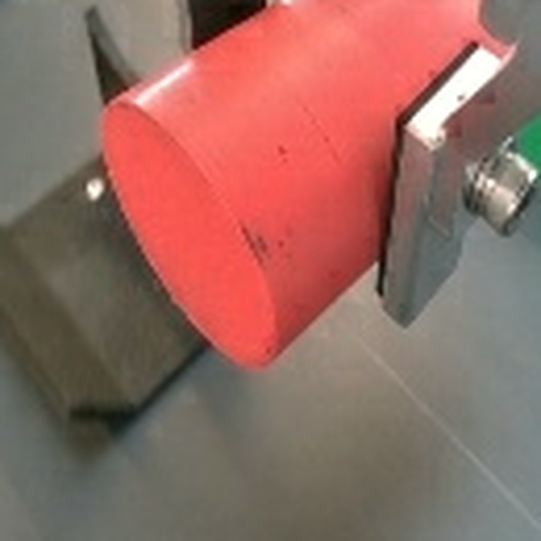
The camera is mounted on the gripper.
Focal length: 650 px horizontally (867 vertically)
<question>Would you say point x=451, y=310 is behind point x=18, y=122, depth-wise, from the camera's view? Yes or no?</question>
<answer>No.</answer>
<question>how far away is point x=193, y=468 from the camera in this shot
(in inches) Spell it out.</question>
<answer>Eleven inches.</answer>
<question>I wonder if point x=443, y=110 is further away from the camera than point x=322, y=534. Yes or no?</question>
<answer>No.</answer>
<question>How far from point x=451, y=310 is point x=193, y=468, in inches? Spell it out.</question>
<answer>Six inches.</answer>
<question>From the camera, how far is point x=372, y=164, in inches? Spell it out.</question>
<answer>Five inches.</answer>
